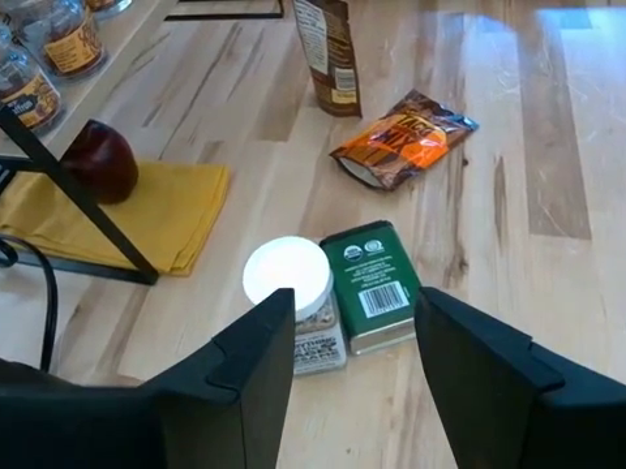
Does nudging the white-lidded jar on its left side, as the camera sees it, move it closer or farther, relative to the orange-brown foil packet at 412,137?
Answer:
Closer.
To turn away from the yellow cloth at 166,216, should the wrist camera pan right or left?
Answer:
Right.
Dragging both straight at the camera, does the white-lidded jar reach it after the orange-brown foil packet at 412,137?
Answer:
No.
If the white-lidded jar is ranked as less distant from the camera than the orange-brown foil packet at 412,137, is that ranking wrong or correct?
Answer:
Correct.
Were the photo printed and hung upside down on a wall, which of the white-lidded jar or the orange-brown foil packet at 412,137 would be seen nearer the floor?
Answer:
The orange-brown foil packet.
If the goal is to get the orange-brown foil packet at 412,137 nearer the photo's vertical midline, should I tap its right or left side?
Answer:
Right.
